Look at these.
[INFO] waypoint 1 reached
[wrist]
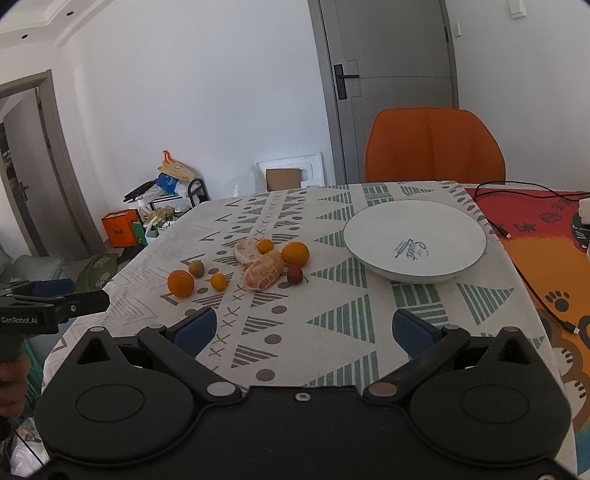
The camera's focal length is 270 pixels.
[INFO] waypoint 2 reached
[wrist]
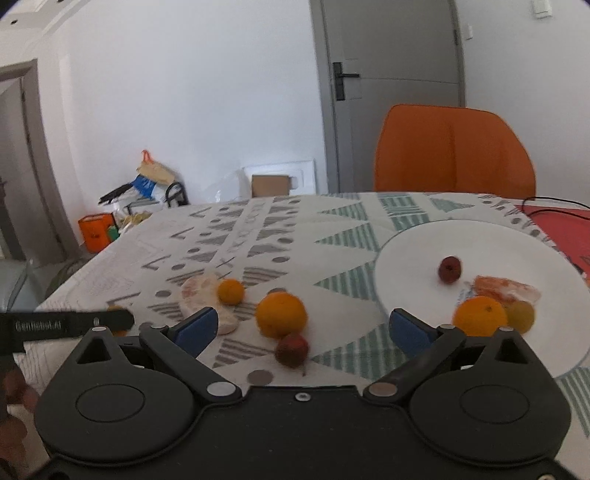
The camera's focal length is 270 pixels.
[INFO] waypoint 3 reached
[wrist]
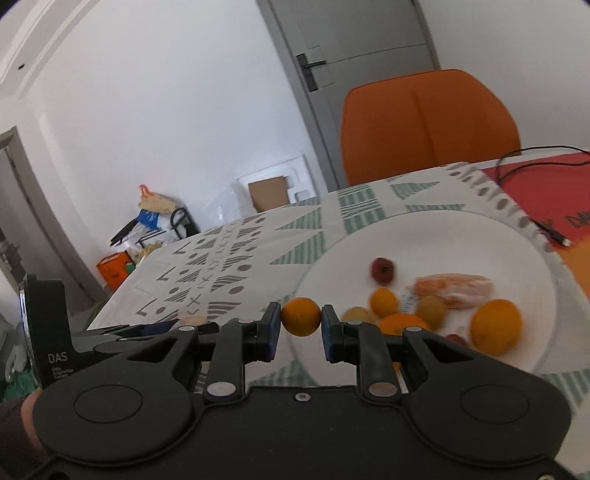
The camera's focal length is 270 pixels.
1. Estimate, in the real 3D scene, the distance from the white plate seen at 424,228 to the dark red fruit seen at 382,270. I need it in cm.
6 cm.
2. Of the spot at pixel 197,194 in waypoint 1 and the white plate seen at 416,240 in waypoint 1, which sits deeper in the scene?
The spot at pixel 197,194 in waypoint 1.
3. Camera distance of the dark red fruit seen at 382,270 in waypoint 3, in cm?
23 cm.
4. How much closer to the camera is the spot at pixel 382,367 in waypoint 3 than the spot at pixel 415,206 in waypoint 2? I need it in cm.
32 cm.
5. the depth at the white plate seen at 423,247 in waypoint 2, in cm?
25 cm.
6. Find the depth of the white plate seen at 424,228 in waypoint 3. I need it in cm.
24 cm.
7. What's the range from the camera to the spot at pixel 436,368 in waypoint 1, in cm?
6 cm.
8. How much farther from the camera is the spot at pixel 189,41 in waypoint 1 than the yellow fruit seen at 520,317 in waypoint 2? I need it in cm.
127 cm.
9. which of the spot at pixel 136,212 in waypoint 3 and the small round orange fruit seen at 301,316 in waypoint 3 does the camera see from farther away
The spot at pixel 136,212 in waypoint 3.
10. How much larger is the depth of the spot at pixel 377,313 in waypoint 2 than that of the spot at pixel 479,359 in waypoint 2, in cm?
15 cm.
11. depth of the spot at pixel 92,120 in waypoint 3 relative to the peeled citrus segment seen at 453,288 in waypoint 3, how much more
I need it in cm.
131 cm.
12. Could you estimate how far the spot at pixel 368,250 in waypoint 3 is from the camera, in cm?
26 cm.
